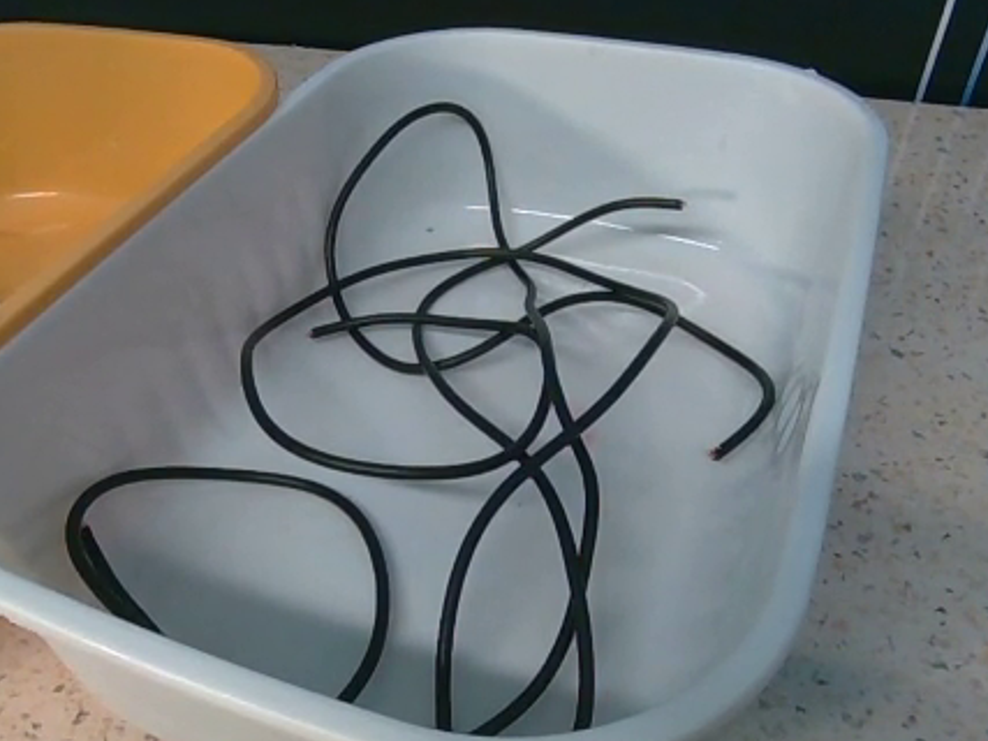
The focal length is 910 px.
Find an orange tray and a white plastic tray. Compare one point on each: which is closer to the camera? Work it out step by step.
Orange tray: at (42, 135), depth ≈ 33.2 cm
White plastic tray: at (126, 378), depth ≈ 22.1 cm
Compare the depths: 22.1 < 33.2
Closer: white plastic tray
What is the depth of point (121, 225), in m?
0.209
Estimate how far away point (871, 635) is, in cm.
20.2
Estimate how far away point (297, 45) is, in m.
0.472
